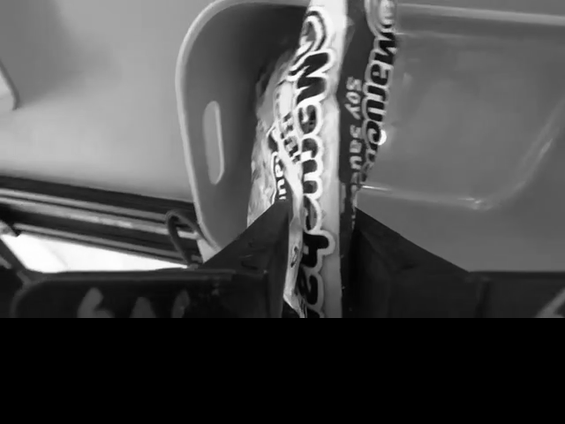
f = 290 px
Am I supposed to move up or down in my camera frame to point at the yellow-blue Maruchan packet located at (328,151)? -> To point straight at the yellow-blue Maruchan packet located at (328,151), the robot's hand shifts in its camera picture up.
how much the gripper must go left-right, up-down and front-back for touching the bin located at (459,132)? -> Getting the fingertips onto the bin located at (459,132) requires moving 9.7 centimeters right, 1.2 centimeters up and 7.4 centimeters forward.
